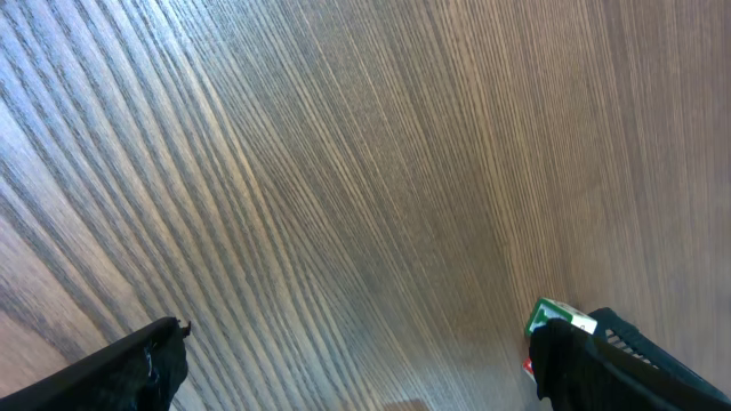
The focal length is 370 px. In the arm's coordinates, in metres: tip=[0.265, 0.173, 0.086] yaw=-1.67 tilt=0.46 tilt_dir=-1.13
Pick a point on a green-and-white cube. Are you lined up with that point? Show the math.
Green-and-white cube: pixel (549, 308)
Spot straight below the gripper: (285, 231)
Gap right in the picture: about 0.186 m
Gap up in the picture: about -0.077 m
Picture right, in the arm's axes = (cos(yaw), sin(yaw)) = (cos(-1.67), sin(-1.67)) = (-0.099, -0.995)
Picture up, in the arm's axes = (-sin(yaw), cos(yaw)) = (0.995, -0.099)
Move = gap right * picture right + gap up * picture up = 0.186 * (-0.099, -0.995) + (-0.077) * (0.995, -0.099) = (-0.095, -0.177) m
New position = tip + move = (0.265, 0.173) + (-0.095, -0.177) = (0.170, -0.004) m
Distance to move = sqrt((-0.095)^2 + (-0.177)^2) = 0.201 m
Lined up (within 0.02 m)? 0.201 >= 0.02, so no
